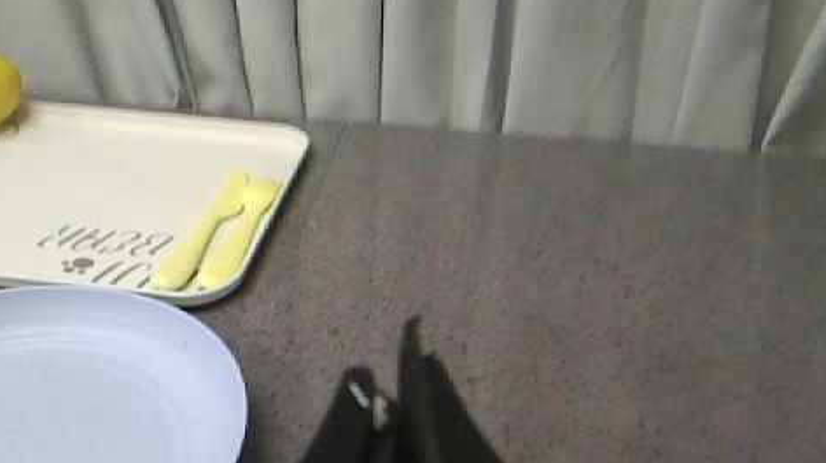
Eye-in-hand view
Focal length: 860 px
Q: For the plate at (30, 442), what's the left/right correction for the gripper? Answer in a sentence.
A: Centering the tool tip on the plate at (30, 442) calls for a sideways translation of 17.2 centimeters left.
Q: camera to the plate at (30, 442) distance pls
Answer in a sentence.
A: The plate at (30, 442) lies at roughly 41.9 centimeters from the camera.
